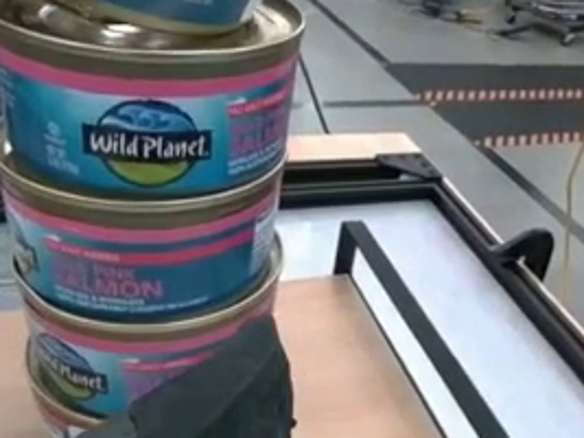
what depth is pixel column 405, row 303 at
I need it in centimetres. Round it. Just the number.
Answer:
32
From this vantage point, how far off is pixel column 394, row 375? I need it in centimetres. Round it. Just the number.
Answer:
32
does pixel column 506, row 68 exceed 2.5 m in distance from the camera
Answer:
yes
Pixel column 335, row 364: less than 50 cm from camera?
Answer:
yes
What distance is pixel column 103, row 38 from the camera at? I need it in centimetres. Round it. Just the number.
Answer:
18
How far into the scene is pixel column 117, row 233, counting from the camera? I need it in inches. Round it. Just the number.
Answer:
8
